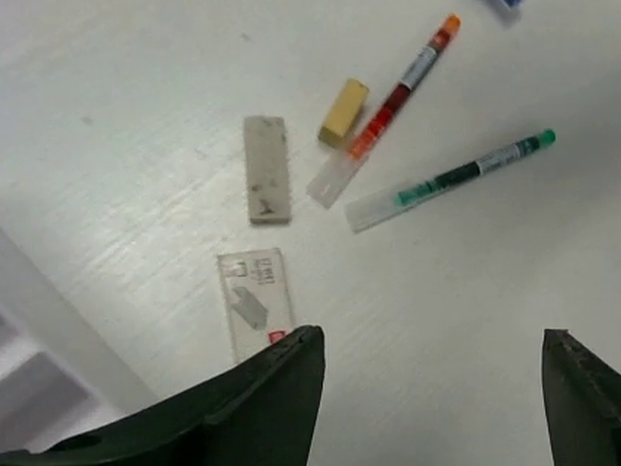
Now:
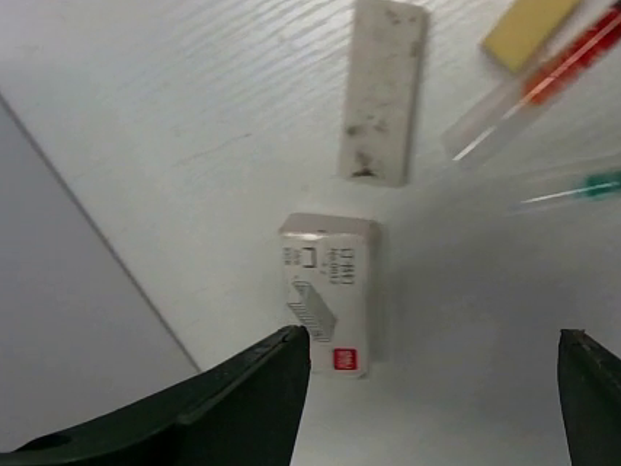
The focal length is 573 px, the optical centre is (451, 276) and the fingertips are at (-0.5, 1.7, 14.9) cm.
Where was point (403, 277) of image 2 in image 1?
[300, 279]
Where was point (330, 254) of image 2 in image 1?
[255, 263]
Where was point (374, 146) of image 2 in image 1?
[270, 195]
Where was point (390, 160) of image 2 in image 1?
[281, 202]
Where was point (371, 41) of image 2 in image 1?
[257, 137]
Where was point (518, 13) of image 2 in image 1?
[337, 106]
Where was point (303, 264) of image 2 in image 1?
[238, 274]
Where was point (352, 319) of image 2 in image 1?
[278, 308]
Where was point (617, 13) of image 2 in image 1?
[385, 108]
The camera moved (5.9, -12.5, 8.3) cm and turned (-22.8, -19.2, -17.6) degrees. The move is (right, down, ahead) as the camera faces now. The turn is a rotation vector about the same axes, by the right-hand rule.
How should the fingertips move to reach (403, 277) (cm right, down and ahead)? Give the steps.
Match in image 1: (300, 279)
Lens distortion: small
Without the rotation = (300, 279) rotated by (22.8, 19.2, 17.6) degrees = (534, 24)
Shift in y = 24 - 277 = -253 px
Pixels from centre = 24 - 276 = -252 px
Depth = (focal length * move down - pixels from centre * move ahead) / shift = (573 * (-12.5) - (-252) * 8.3) / (-253) = (-7162.5 - (-2091.6)) / (-253) = -5070.9 / (-253) = 20.0 cm
Right of the camera = (x - centre x) * depth / focal length = (403 - 451) * 20.0 / 573 = -1.7 cm
Down from the camera = (y - centre y) * depth / focal length = (277 - 276) * 20.0 / 573 = 0.0 cm
Offset = (right, down, depth) - fingertips = (-1.7, 0.0, 20.0) - (-0.5, 1.7, 14.9) = (-1.2, -1.7, 5.1) cm
If I closed now, would that point be between the fingertips? no
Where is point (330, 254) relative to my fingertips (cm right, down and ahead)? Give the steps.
Match in image 1: (255, 263)
Lens distortion: small
Without the rotation = (255, 263) rotated by (22.8, 19.2, 17.6) degrees = (494, -6)
Shift in y = -6 - 254 = -260 px
Pixels from centre = -6 - 276 = -282 px
Depth = (focal length * move down - pixels from centre * move ahead) / shift = (573 * (-12.5) - (-282) * 8.3) / (-260) = (-7162.5 - (-2340.6)) / (-260) = -4821.9 / (-260) = 18.5 cm
Right of the camera = (x - centre x) * depth / focal length = (330 - 451) * 18.5 / 573 = -3.9 cm
Down from the camera = (y - centre y) * depth / focal length = (254 - 276) * 18.5 / 573 = -0.7 cm
Offset = (right, down, depth) - fingertips = (-3.9, -0.7, 18.5) - (-0.5, 1.7, 14.9) = (-3.4, -2.4, 3.6) cm
If I closed now, would that point be between the fingertips? no
